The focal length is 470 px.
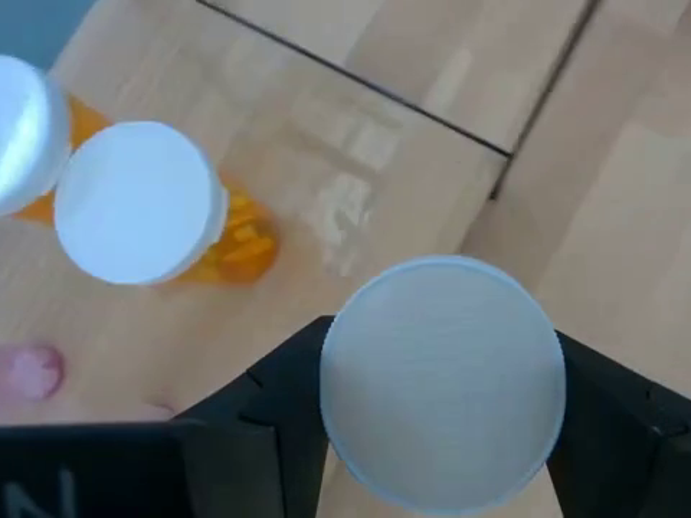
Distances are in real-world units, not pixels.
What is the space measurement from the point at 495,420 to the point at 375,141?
0.137 m

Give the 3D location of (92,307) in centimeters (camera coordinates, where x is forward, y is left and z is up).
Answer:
(20.5, 10.4, -2.0)

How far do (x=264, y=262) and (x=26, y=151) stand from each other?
83mm

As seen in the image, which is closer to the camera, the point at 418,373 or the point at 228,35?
the point at 418,373

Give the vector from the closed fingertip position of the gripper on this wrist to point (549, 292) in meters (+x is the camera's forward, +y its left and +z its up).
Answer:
(0.108, -0.076, 0.004)

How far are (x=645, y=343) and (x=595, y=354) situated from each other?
158 millimetres

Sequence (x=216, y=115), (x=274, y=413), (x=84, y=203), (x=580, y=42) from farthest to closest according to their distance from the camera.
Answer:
1. (x=580, y=42)
2. (x=216, y=115)
3. (x=84, y=203)
4. (x=274, y=413)

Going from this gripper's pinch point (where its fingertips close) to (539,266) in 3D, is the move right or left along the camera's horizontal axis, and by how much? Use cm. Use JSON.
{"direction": "right", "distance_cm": 7.2}

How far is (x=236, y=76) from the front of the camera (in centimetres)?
20.6

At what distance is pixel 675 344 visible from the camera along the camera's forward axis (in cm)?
20.2

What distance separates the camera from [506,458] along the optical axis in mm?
77

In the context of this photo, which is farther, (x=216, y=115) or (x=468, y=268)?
(x=216, y=115)

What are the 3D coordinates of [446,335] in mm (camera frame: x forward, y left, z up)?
(80, -18, -13)

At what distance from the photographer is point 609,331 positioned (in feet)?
0.684

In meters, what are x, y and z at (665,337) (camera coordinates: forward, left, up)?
(0.203, -0.151, -0.037)

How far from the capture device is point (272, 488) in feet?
0.202

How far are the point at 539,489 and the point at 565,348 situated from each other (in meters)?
0.161

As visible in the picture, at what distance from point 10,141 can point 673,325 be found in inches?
10.32

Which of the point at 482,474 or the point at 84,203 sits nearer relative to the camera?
the point at 482,474

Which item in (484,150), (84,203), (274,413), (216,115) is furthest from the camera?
(216,115)

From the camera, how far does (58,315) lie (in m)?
0.207

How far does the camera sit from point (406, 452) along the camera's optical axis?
8.0 centimetres

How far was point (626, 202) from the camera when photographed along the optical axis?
0.214 meters

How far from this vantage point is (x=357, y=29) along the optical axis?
0.814 ft

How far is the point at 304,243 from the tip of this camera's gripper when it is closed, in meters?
0.096

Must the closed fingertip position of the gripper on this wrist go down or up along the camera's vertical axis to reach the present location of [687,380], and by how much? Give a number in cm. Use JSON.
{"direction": "down", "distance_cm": 3.7}

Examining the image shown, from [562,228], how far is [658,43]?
0.108 metres
